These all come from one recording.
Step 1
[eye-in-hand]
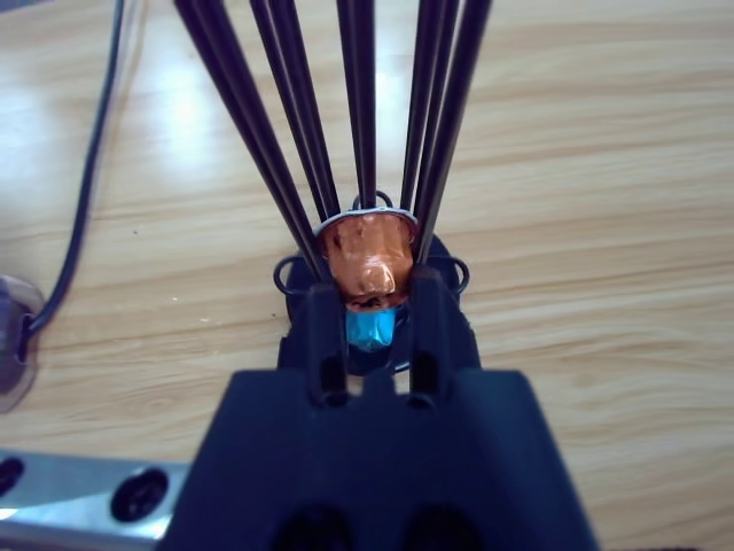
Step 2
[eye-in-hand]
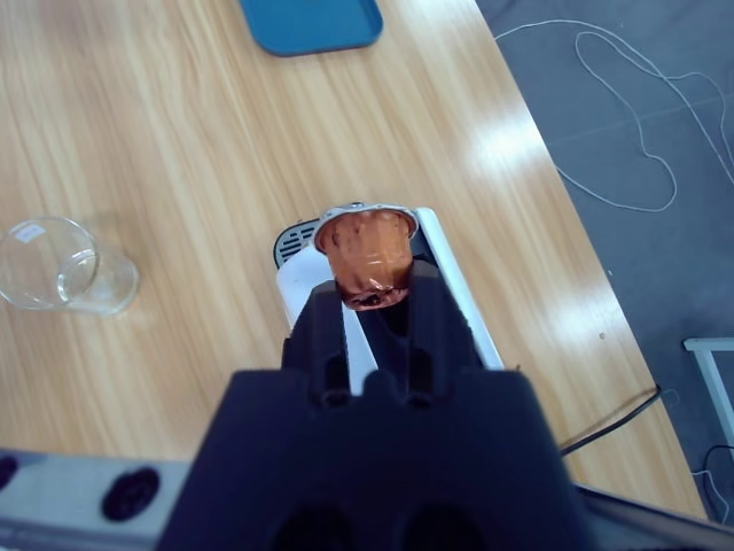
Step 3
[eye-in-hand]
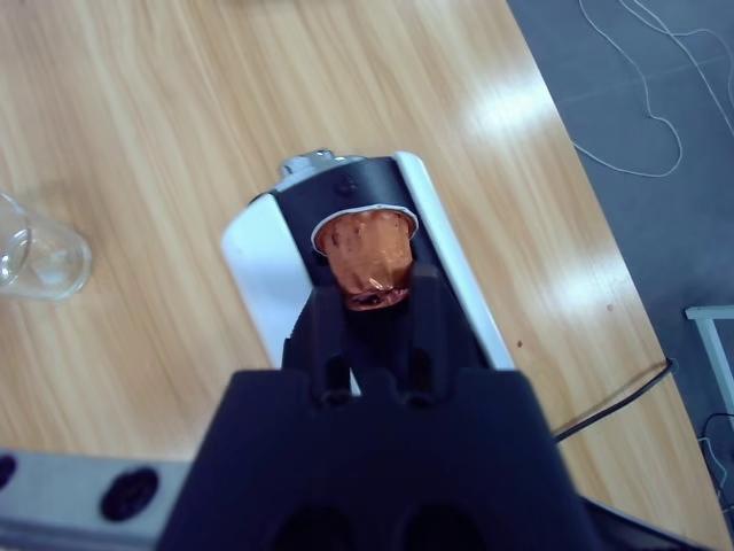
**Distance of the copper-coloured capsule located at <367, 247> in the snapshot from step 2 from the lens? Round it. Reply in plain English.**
4 inches from the camera.

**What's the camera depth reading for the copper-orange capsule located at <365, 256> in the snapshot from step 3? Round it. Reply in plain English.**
I'd say 4 inches.

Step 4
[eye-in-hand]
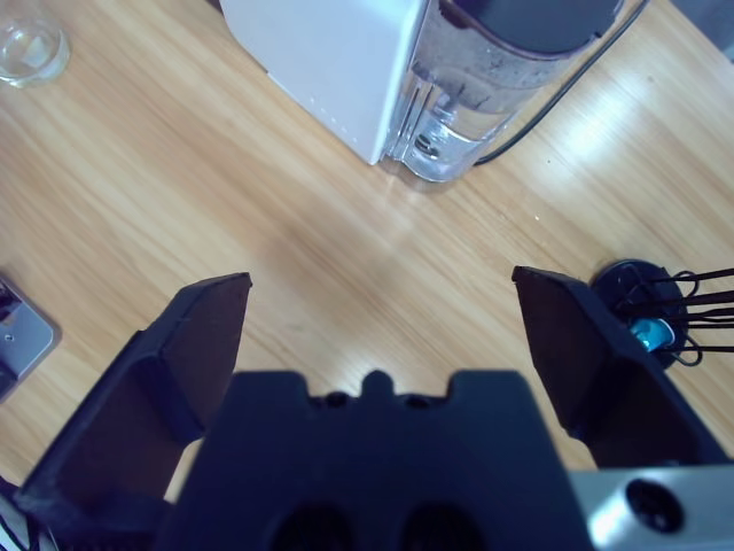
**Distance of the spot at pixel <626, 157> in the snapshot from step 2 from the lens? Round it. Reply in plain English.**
Somewhere near 63 inches.

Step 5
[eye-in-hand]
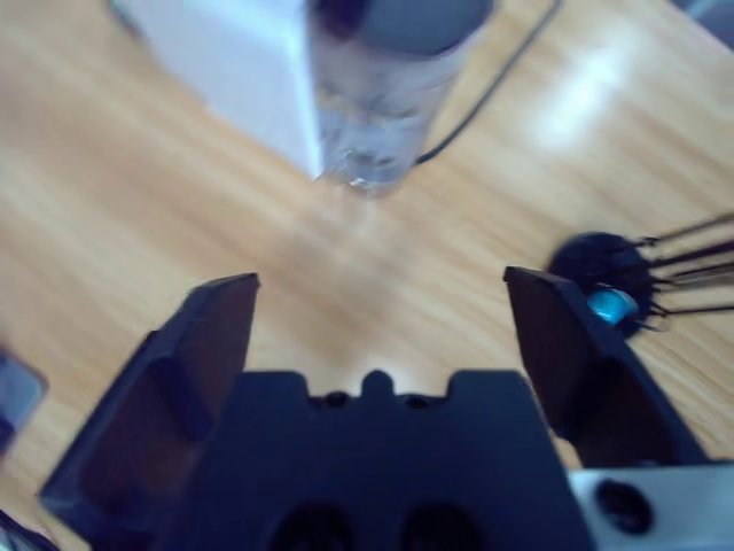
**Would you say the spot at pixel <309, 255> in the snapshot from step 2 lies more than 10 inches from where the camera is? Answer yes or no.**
No.

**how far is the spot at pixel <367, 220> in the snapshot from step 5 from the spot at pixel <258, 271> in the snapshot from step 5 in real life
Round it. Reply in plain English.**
~4 inches

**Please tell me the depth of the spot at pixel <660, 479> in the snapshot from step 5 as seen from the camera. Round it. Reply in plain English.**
I'd say 2 inches.

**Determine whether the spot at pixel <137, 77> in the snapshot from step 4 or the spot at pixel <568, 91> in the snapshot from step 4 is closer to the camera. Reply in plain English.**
The spot at pixel <137, 77> in the snapshot from step 4 sits closer.

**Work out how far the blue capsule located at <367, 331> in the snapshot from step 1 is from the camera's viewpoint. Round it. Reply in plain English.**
Roughly 7 inches.

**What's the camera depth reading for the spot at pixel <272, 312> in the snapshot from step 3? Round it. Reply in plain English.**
I'd say 5 inches.

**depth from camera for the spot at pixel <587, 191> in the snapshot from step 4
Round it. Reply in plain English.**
13 inches, roughly.

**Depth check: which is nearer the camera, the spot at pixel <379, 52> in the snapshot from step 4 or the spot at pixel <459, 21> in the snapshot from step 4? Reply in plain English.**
The spot at pixel <459, 21> in the snapshot from step 4 is in front.

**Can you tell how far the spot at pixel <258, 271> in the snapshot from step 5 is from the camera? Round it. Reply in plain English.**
Somewhere near 12 inches.

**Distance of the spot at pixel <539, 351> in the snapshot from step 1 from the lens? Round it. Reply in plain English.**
Roughly 8 inches from the viewpoint.

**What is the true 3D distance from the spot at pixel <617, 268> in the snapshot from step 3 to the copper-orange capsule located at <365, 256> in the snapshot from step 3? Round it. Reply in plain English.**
Roughly 17 inches.

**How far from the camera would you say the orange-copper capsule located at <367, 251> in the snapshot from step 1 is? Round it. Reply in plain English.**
4 inches or so.

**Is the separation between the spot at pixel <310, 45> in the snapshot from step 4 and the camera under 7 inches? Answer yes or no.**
No.

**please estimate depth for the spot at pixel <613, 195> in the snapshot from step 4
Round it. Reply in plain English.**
Close to 13 inches.

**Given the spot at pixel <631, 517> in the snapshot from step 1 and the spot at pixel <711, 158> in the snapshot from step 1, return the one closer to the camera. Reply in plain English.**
It looks like the spot at pixel <631, 517> in the snapshot from step 1 is nearer.

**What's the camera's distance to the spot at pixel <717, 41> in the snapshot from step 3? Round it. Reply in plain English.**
69 inches, roughly.

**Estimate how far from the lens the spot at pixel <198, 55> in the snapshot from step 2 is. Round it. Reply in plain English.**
Roughly 15 inches.

